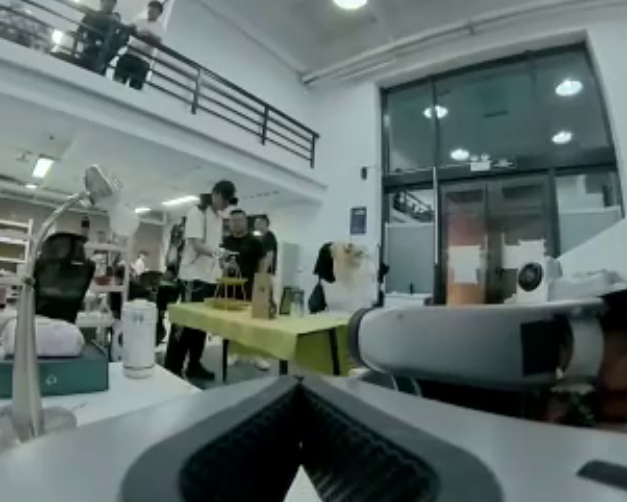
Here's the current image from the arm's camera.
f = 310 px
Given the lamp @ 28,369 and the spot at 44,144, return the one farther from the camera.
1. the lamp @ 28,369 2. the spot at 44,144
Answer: 2
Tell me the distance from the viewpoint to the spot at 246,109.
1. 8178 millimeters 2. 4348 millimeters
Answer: 2
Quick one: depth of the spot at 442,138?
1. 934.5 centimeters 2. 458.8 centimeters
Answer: 2
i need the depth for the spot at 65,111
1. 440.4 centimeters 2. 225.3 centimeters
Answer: 2
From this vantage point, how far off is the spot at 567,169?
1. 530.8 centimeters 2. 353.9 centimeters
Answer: 2
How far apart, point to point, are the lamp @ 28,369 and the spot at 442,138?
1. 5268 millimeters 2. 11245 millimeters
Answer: 1
